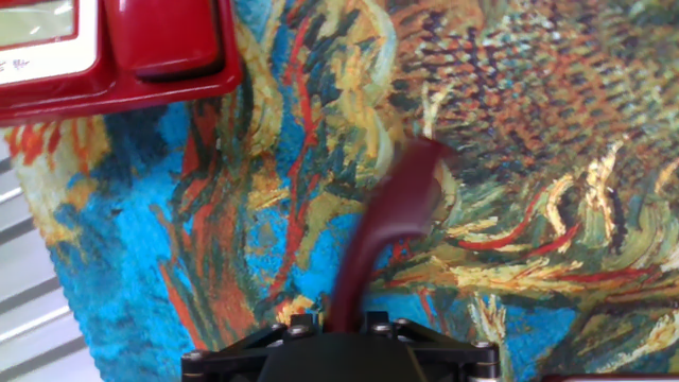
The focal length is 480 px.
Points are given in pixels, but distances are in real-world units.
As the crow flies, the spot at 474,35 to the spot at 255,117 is 5.5 inches.
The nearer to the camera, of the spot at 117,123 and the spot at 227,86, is the spot at 227,86.
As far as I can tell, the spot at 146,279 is 11.4 inches from the camera.
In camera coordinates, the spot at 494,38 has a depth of 11.2 inches.
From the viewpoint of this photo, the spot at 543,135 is 11.2 inches away.
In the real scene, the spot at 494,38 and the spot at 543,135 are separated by 2.5 inches, point to point.
